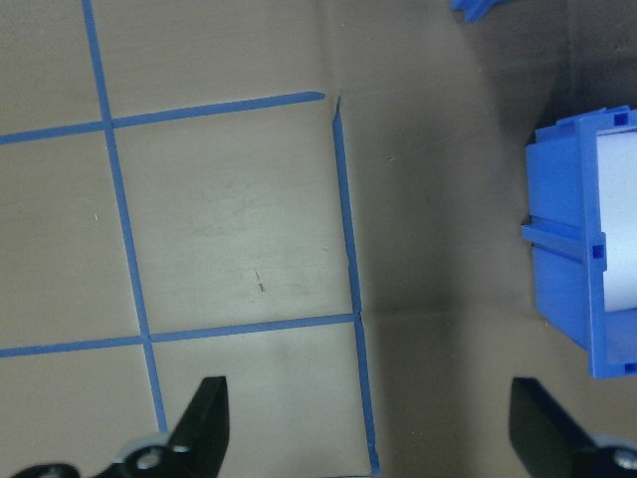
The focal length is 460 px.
(1) How far back from the lens is point (x=279, y=128)?
Solution: 18.7in
(2) What's the distance from my viewpoint to point (x=175, y=317)?
Solution: 20.2in
(3) What distance is point (x=607, y=176) from the camera at?
Solution: 17.9in
